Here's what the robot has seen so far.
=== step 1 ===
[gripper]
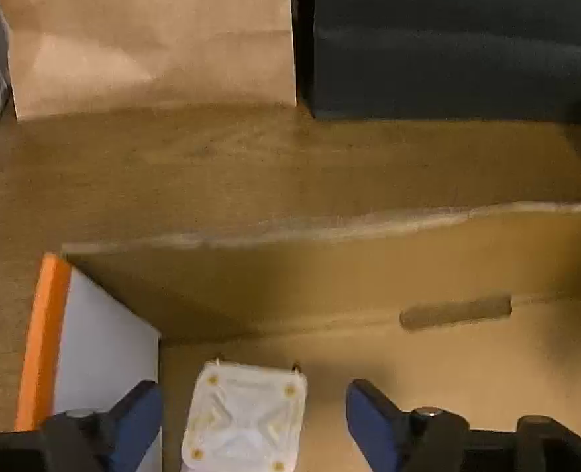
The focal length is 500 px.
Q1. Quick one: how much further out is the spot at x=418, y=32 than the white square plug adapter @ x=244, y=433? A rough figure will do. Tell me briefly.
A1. Around 5 inches deeper.

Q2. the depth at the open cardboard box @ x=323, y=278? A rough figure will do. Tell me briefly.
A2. About 8 inches from the camera.

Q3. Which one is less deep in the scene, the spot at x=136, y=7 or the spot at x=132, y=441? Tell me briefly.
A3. The spot at x=132, y=441 is closer to the camera.

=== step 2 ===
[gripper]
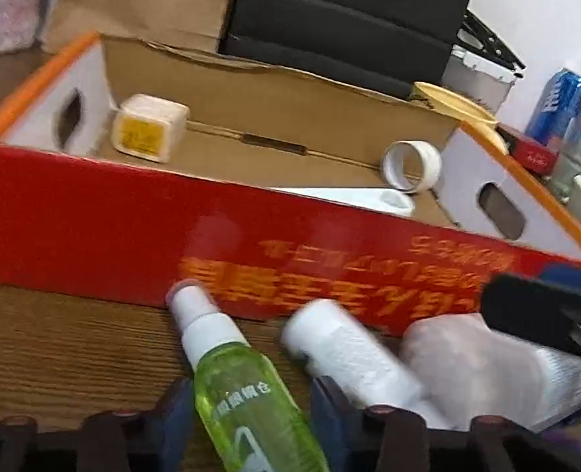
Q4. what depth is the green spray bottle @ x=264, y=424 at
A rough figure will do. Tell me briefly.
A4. The green spray bottle @ x=264, y=424 sits about 5 inches away.

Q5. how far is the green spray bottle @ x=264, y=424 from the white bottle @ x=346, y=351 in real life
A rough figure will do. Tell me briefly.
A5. Just about 3 inches.

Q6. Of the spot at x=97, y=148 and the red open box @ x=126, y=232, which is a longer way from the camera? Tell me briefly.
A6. The spot at x=97, y=148, by depth.

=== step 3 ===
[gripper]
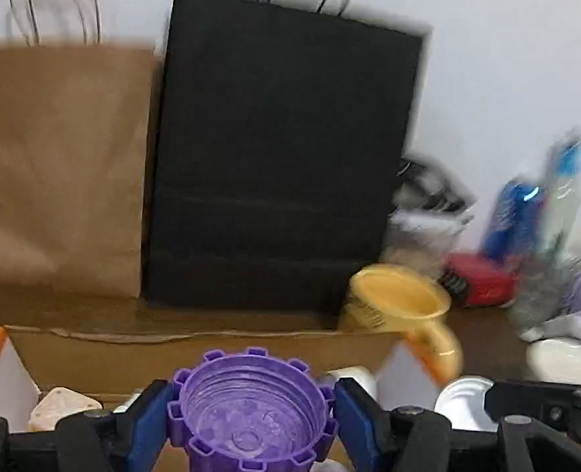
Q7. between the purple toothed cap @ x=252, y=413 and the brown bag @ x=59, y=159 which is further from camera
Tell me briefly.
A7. The brown bag.

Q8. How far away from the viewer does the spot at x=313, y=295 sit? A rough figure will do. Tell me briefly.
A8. The depth is 22 inches.

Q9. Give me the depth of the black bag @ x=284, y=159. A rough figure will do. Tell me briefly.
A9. Roughly 19 inches.

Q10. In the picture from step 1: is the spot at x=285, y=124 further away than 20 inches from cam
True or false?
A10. false

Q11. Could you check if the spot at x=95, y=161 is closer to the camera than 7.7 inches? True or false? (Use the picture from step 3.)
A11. false

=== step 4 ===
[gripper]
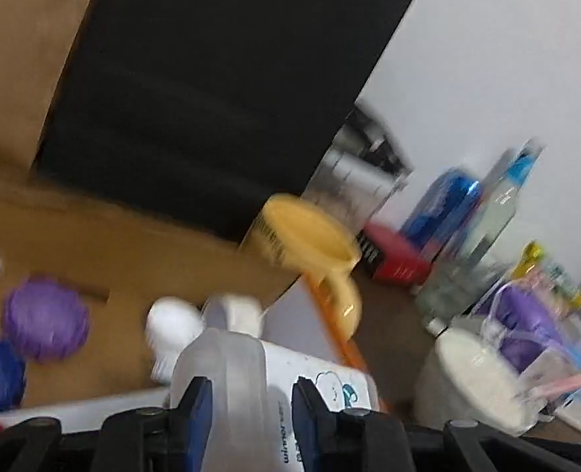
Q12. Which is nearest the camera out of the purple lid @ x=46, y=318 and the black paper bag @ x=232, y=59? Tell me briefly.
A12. Closer: the purple lid

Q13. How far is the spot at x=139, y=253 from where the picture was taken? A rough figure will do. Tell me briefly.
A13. Approximately 13 inches.

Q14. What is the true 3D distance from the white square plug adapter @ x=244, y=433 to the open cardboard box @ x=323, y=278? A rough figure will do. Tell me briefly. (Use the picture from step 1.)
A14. Roughly 3 inches in a straight line.

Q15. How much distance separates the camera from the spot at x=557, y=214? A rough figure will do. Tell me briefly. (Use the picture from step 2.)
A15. It's roughly 12 inches from the lens.

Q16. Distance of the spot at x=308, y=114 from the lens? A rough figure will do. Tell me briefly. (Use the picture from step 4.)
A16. Estimated at 18 inches.

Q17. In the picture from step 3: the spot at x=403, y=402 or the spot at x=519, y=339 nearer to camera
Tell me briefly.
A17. Going with the spot at x=403, y=402.

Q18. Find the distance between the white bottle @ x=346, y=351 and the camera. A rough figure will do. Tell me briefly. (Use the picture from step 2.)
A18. I'd say 8 inches.

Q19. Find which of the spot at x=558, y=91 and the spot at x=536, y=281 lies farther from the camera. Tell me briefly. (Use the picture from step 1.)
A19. The spot at x=558, y=91 is further away.

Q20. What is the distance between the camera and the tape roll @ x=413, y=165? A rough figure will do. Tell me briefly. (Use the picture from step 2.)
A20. About 16 inches from the camera.

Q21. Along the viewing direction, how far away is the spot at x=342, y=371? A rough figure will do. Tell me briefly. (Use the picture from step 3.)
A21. Roughly 16 inches.

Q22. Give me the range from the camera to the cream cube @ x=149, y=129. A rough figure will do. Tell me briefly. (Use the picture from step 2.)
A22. It's about 13 inches away.

